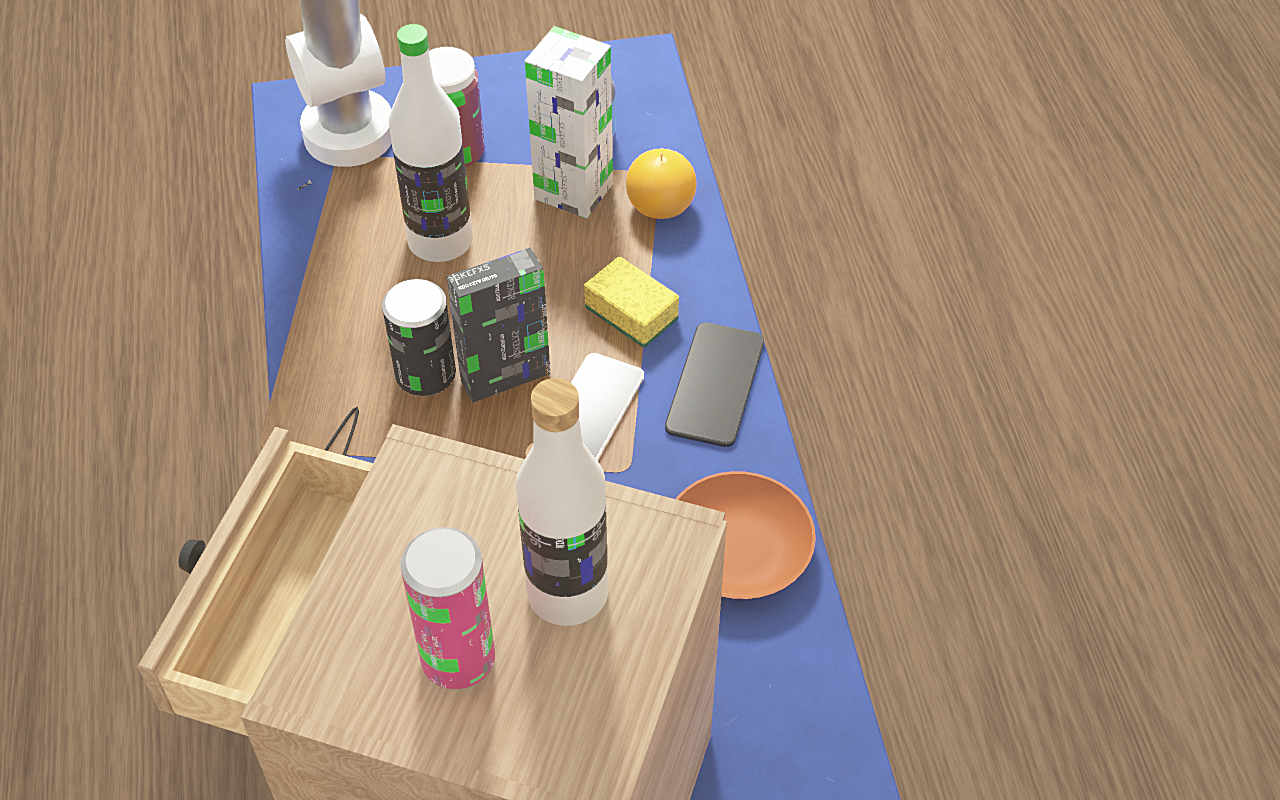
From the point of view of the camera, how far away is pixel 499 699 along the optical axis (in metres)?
1.16

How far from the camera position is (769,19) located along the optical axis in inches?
131.72

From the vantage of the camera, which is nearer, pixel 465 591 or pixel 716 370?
pixel 465 591

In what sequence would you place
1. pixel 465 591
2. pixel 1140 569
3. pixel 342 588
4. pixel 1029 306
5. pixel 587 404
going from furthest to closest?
pixel 1029 306 → pixel 1140 569 → pixel 587 404 → pixel 342 588 → pixel 465 591

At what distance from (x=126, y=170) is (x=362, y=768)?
218.2cm

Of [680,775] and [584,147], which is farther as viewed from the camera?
[584,147]

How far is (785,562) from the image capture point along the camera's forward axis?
64.63 inches

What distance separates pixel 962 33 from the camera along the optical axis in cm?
331.9

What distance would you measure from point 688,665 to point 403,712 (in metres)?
0.22

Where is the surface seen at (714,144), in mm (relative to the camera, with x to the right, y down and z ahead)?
(141, -483, 3122)

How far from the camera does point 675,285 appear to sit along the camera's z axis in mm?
1878

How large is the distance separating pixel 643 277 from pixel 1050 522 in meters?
1.05

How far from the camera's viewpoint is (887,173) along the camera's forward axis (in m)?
3.08

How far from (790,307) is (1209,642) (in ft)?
2.91

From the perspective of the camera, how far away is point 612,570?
4.019 ft

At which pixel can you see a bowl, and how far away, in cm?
(757, 531), 166.9 cm

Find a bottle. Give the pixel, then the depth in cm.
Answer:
(562,512), 108.4 cm

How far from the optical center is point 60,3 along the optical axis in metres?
3.38

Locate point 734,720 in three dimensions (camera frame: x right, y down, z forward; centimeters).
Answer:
(8.8, 30.0, 154.4)
